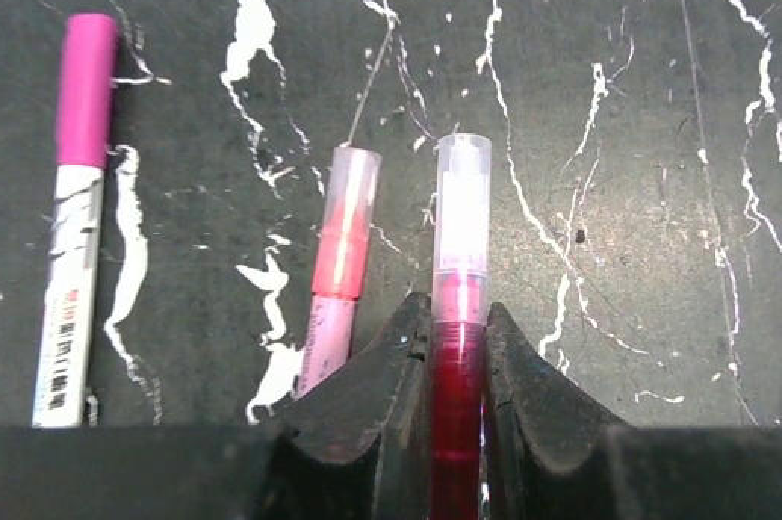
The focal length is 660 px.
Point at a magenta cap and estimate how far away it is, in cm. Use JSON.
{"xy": [89, 27], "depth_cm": 17.4}
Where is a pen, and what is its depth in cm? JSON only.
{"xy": [459, 275], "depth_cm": 13.1}
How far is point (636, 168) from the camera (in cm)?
18.4
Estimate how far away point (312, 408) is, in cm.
8.5
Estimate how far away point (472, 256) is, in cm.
13.4
